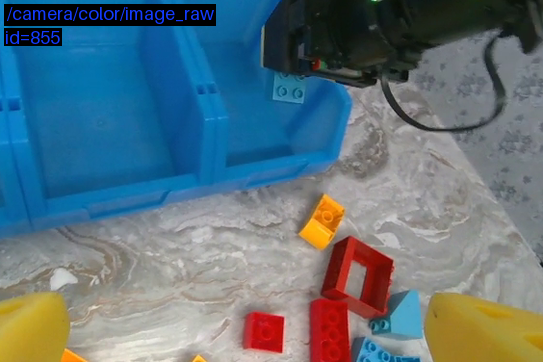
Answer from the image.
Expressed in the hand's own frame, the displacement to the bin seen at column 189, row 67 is two inches left, zero inches up and eleven inches forward.
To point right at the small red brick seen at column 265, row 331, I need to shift one inch right and eight inches down.
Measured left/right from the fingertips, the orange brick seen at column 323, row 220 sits three inches right.
